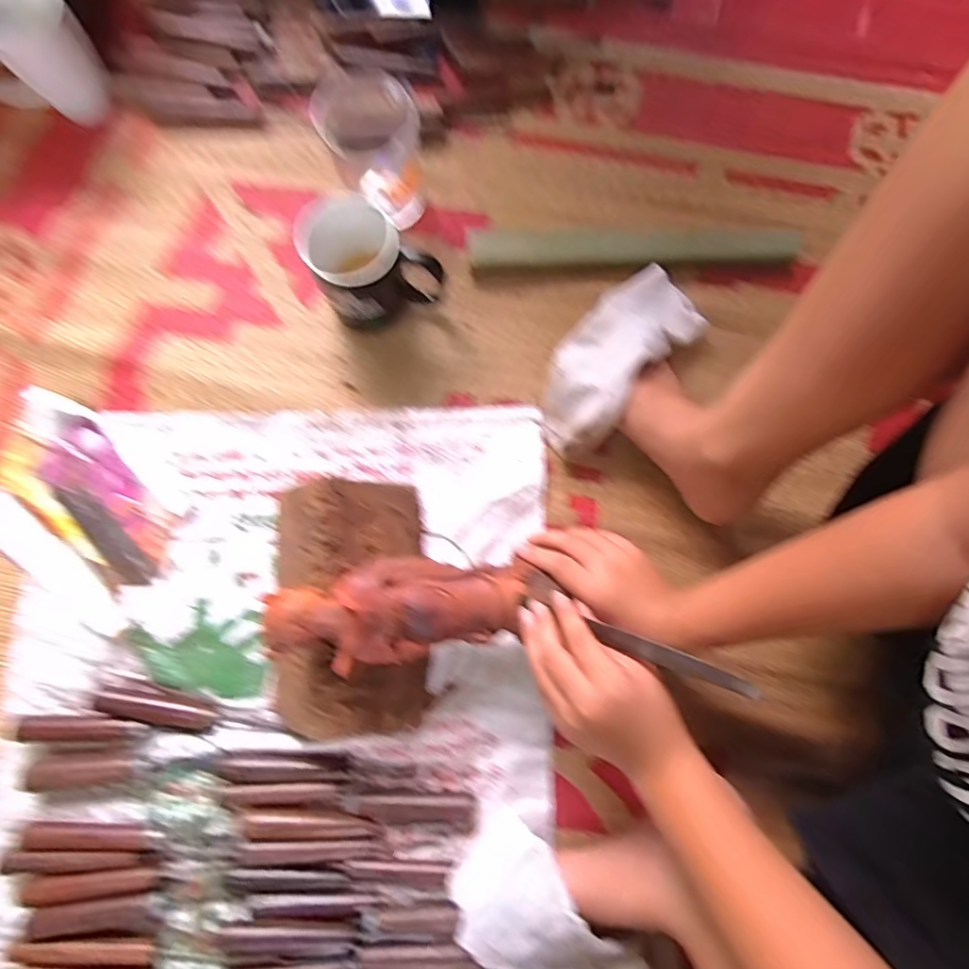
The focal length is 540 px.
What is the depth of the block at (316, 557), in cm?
45.4
